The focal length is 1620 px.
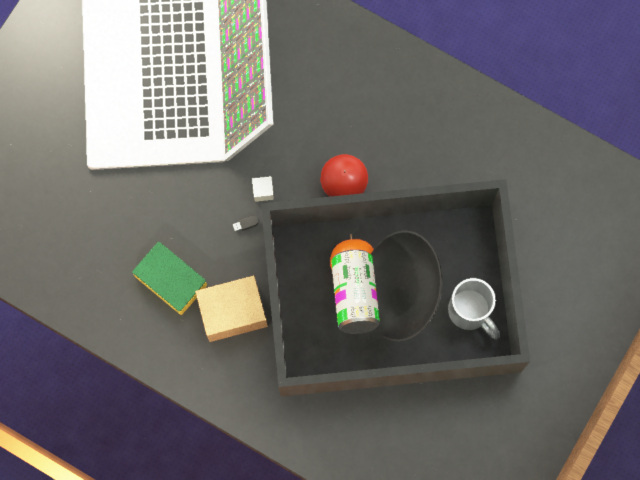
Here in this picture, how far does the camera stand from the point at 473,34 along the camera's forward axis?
368.3 cm

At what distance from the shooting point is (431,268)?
8.455ft

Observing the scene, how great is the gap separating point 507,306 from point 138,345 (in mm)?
615

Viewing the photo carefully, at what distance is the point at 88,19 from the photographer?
9.204 feet

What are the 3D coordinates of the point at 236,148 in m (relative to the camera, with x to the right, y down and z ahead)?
(-0.139, -0.152, 2.692)

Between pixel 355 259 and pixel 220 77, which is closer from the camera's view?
pixel 355 259

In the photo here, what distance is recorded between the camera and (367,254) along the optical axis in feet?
8.484

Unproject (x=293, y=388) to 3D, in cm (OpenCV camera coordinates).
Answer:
(-4.2, 23.7, 258.9)

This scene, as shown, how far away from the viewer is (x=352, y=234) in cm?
272.9

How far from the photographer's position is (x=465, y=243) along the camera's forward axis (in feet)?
8.939

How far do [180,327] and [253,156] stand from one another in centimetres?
31.8

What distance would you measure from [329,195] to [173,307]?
31.9 centimetres

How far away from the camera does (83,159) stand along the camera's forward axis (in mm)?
2763

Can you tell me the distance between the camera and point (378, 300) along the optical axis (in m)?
2.637

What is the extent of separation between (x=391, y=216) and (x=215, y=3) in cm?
48.4

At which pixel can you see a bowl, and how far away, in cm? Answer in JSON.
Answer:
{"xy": [406, 284], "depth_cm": 261.3}

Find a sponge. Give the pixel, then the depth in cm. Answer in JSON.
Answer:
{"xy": [169, 278], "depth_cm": 267.9}
